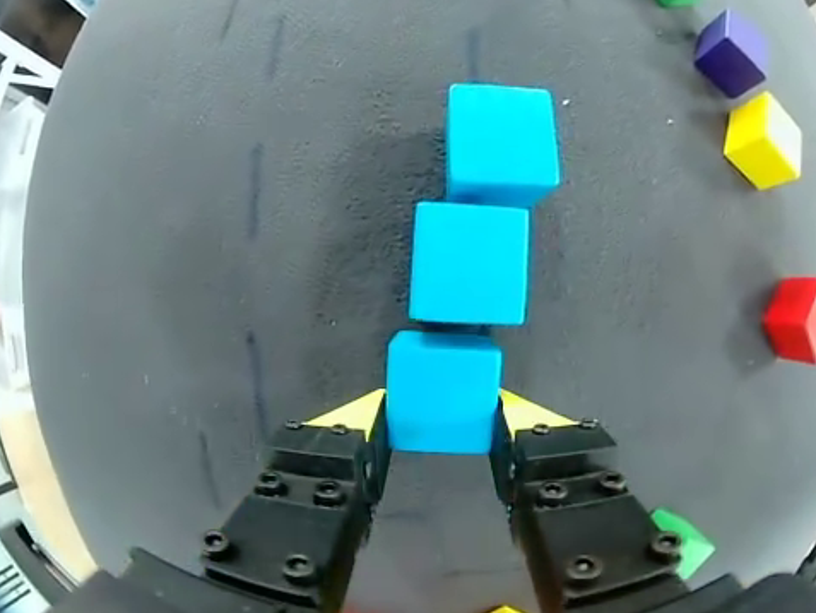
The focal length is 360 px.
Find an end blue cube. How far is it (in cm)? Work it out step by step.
Pixel: (440, 391)
Edges: (385, 389), (498, 397)
Size in pixels = √((498 - 385)² + (397 - 389)²) = 113 px
Real size ≈ 3.0 cm
Distance from the camera = focal length × real size / size in pixels = 360 × 3.0 / 113 = 9.6 cm
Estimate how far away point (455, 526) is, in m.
0.11
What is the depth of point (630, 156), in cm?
12.3
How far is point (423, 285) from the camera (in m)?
0.09
